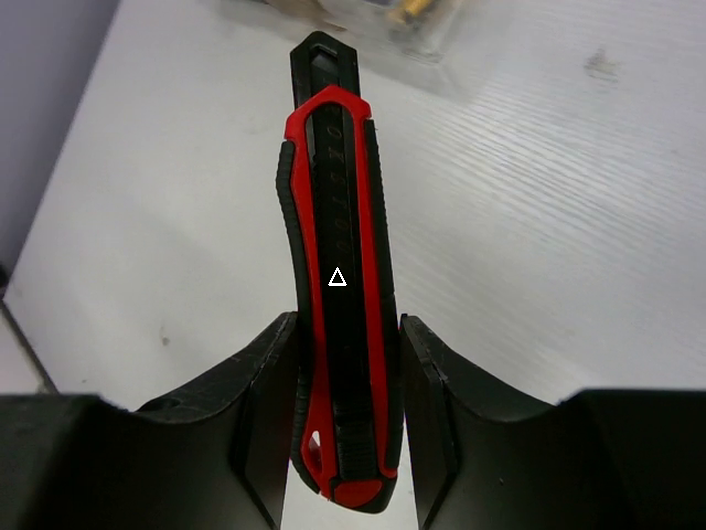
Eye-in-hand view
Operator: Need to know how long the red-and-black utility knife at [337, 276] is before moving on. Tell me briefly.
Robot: I'd say 0.155 meters.
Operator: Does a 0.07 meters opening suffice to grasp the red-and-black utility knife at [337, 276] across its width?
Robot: yep
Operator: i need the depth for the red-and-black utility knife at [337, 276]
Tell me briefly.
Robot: It's about 0.135 meters away.
